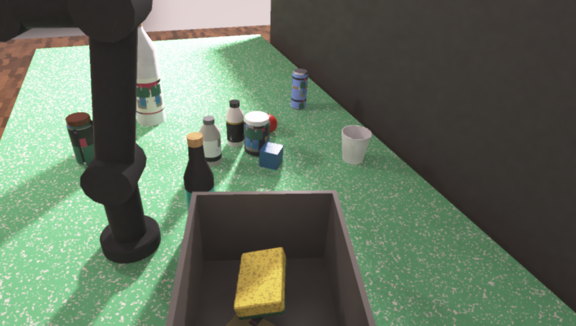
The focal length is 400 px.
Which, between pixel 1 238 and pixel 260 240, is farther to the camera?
pixel 1 238

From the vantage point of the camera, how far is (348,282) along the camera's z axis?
602 mm

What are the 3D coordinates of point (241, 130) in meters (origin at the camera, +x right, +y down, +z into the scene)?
(-0.134, -0.093, 1.144)

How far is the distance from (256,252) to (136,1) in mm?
421

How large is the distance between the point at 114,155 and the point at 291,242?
1.186ft

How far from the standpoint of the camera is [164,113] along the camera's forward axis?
4.180 ft

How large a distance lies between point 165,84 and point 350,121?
28.62 inches

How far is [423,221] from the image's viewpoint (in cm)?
92.4

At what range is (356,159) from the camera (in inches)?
43.41

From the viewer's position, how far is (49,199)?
36.68 inches

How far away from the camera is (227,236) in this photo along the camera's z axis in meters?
0.759

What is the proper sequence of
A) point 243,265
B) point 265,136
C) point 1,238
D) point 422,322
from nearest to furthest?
point 243,265, point 422,322, point 1,238, point 265,136

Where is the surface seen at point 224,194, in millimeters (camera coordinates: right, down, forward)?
(-113, 56, 703)

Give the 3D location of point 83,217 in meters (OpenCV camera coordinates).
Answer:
(-0.457, 0.122, 0.884)

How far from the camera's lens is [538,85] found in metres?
0.789

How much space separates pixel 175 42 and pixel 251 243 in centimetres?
149.7

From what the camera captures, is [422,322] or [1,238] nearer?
[422,322]

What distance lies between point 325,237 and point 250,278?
20.7cm

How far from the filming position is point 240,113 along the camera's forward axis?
111.9 cm

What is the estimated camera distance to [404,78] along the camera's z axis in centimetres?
117.2

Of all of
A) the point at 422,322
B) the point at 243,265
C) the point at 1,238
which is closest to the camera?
the point at 243,265

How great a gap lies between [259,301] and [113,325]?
0.274m
